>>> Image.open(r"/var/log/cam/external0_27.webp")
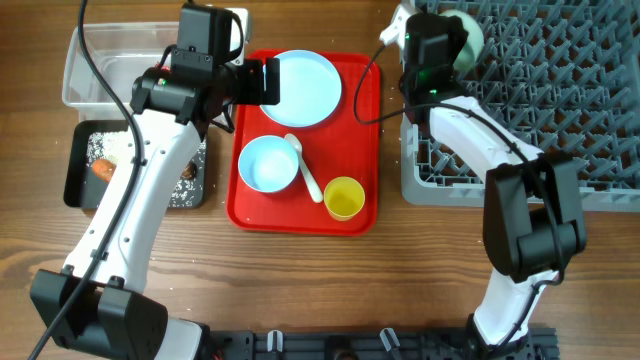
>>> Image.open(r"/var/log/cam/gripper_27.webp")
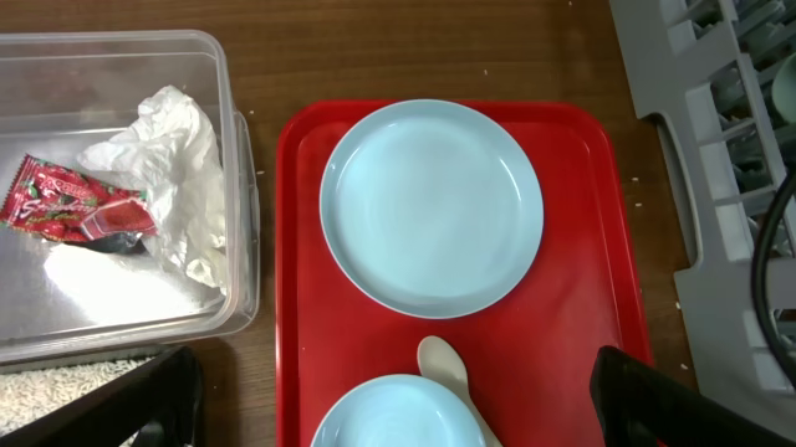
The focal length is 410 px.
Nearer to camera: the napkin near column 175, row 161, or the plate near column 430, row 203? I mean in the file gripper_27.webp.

The napkin.

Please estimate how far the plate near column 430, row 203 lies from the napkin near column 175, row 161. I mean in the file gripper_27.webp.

19.5 centimetres.

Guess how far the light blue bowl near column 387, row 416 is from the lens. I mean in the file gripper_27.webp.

29.6 centimetres.

